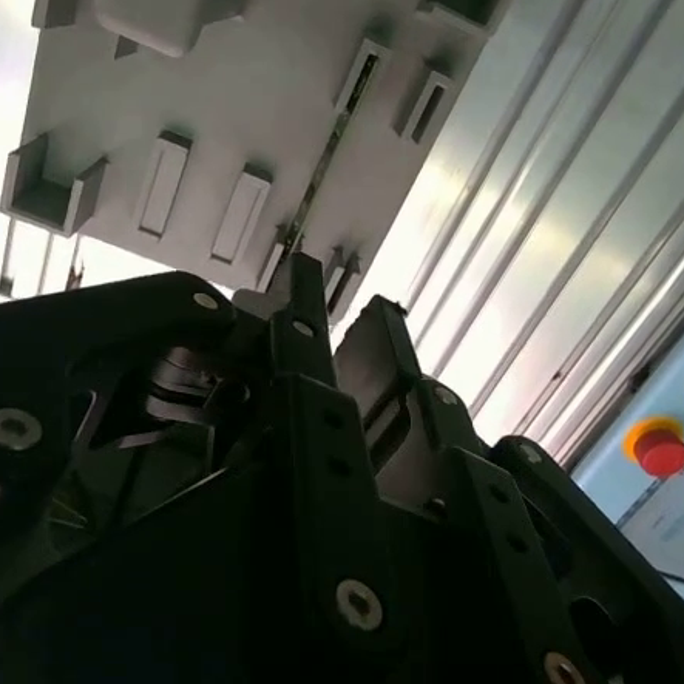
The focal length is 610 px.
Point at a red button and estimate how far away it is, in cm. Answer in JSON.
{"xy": [661, 451], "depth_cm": 37.1}
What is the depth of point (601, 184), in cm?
34.3
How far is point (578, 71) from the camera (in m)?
0.313
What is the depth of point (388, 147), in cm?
32.7
